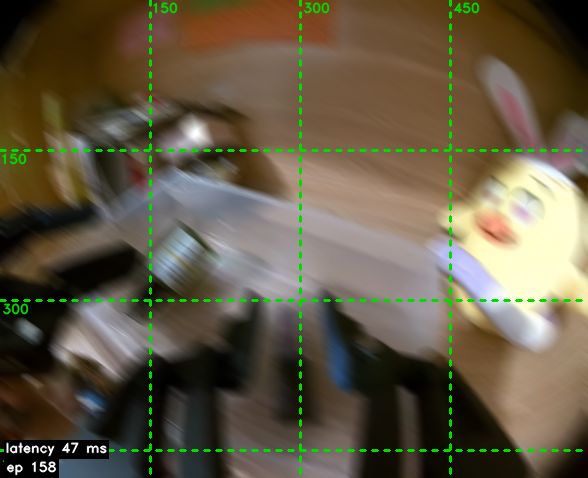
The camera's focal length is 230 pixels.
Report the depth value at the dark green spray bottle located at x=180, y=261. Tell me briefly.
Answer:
Approximately 16.6 cm.
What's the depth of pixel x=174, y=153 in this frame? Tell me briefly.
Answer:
Close to 23.5 cm.
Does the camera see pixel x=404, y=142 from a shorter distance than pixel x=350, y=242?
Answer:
nope
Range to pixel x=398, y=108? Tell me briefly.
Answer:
Its depth is about 19.3 cm.
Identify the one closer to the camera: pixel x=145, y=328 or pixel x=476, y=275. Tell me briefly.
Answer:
Pixel x=476, y=275 is closest.
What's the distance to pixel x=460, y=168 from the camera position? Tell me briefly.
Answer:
20.2 cm.
